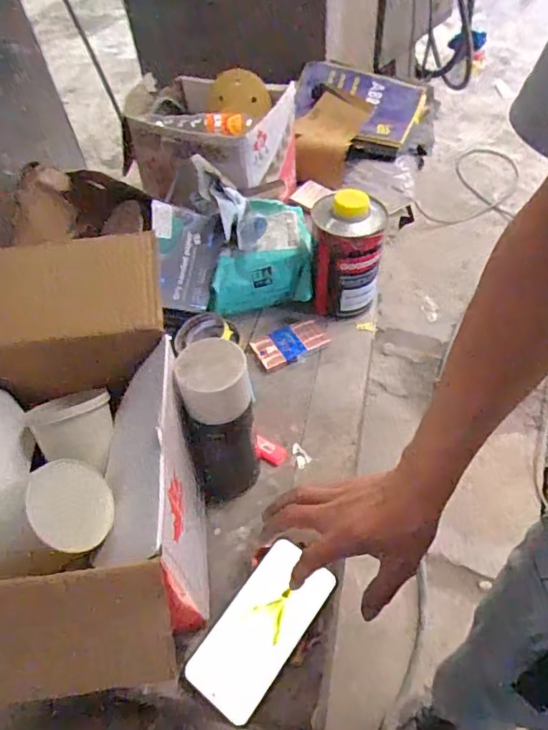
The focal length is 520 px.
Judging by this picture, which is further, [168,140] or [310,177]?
[310,177]

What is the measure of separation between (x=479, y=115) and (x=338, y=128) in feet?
5.732

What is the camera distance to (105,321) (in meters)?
0.489

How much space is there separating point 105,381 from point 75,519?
15.5 cm

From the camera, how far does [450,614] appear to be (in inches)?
48.23

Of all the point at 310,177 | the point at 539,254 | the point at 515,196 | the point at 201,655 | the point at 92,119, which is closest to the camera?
the point at 539,254

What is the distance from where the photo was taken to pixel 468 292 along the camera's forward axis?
177.0 centimetres

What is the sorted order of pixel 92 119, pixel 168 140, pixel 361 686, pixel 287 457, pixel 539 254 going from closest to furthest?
1. pixel 539 254
2. pixel 287 457
3. pixel 168 140
4. pixel 361 686
5. pixel 92 119

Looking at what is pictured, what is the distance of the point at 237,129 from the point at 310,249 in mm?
273

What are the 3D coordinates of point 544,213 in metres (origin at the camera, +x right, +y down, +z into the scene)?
(0.202, -0.113, 0.385)

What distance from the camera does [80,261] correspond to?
49.1 centimetres

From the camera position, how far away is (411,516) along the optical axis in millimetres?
443

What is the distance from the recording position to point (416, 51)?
174.5cm

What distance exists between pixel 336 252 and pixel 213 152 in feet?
0.814

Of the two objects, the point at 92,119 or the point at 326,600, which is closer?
the point at 326,600

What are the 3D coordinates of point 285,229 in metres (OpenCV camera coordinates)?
(0.016, -0.190, 0.723)

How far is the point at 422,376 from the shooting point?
164.3 centimetres

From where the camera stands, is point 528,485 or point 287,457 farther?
point 528,485

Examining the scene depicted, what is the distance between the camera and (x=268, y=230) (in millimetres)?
714

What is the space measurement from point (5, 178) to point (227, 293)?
0.957 feet

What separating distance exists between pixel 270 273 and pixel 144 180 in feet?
1.031

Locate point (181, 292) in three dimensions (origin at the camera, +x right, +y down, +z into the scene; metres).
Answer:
(-0.122, -0.095, 0.679)

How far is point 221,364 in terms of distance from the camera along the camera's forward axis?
1.510 ft
